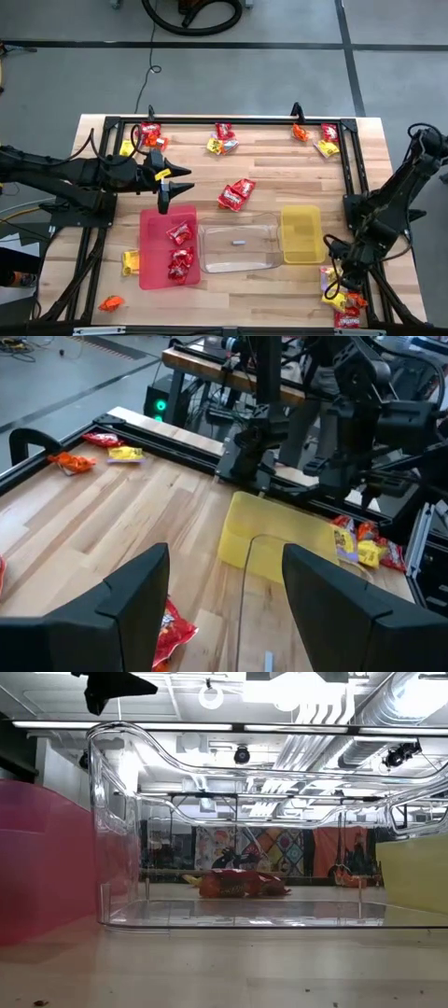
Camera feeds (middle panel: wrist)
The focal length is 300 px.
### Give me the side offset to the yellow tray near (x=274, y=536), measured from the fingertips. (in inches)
right: 4.1 in

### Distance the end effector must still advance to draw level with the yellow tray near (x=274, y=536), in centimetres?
roughly 33.4 cm

